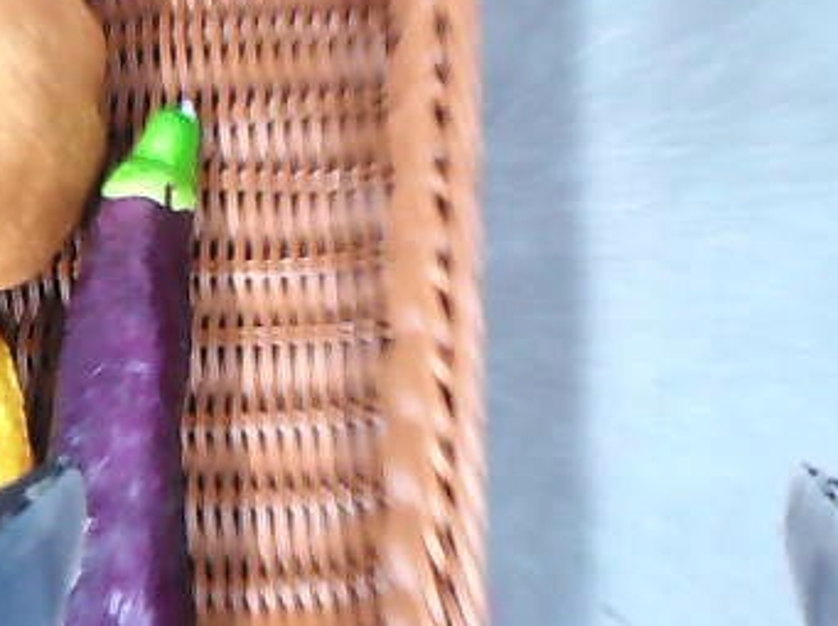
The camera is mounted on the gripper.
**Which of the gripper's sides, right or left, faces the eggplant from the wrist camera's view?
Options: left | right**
left

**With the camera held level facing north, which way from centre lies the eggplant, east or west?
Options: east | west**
west

